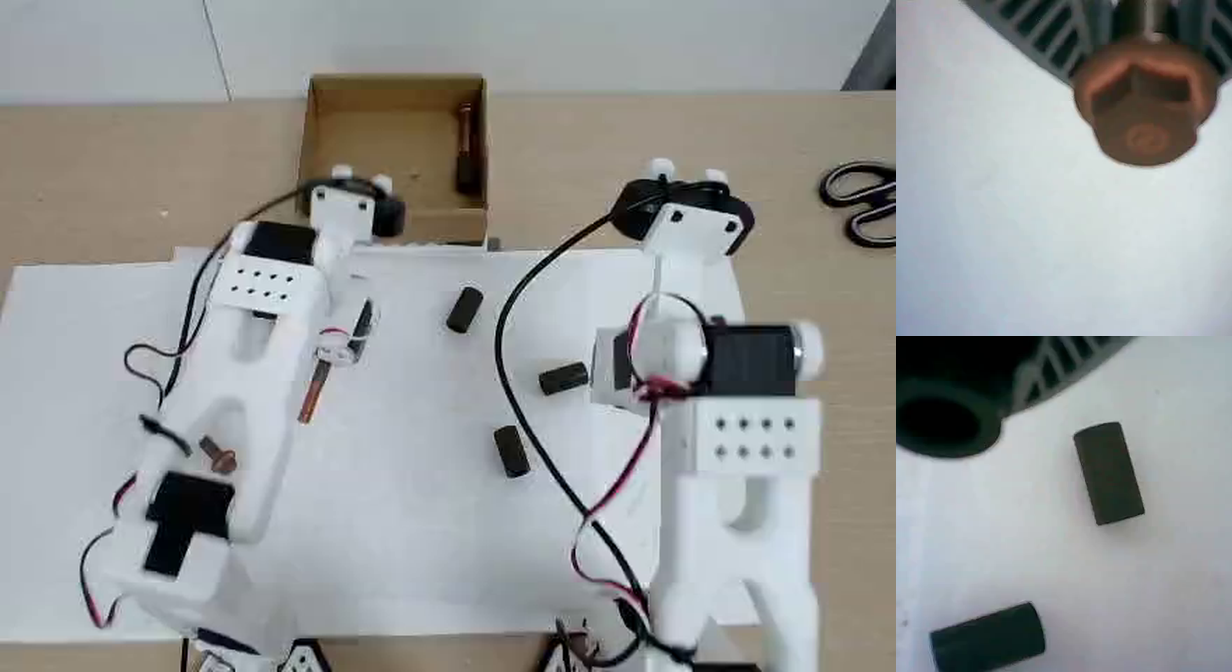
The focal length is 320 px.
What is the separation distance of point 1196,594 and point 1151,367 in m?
0.19

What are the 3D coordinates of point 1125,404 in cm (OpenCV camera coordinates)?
(4.9, -7.9, 25.2)

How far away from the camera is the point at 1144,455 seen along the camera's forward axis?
255mm

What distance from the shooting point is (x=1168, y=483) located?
256 mm

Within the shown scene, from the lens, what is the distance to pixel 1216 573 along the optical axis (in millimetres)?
261

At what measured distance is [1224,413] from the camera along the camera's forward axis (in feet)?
0.81

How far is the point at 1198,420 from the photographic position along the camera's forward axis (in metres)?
0.25

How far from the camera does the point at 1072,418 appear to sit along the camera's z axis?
0.26 metres

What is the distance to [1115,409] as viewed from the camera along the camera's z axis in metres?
0.25

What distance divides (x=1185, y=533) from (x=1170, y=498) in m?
0.03

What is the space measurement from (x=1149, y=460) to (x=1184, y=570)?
0.309 feet

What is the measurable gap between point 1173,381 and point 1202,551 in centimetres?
13.7

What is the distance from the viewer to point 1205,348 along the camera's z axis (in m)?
0.24

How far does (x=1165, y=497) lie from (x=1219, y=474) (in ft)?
0.14

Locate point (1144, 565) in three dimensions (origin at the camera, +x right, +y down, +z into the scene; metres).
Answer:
(0.067, 0.051, 0.266)

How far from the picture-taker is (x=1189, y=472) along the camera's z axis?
0.831 ft

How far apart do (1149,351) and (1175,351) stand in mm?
19

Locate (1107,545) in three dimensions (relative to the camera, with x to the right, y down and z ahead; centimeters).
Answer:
(3.6, 3.5, 26.7)
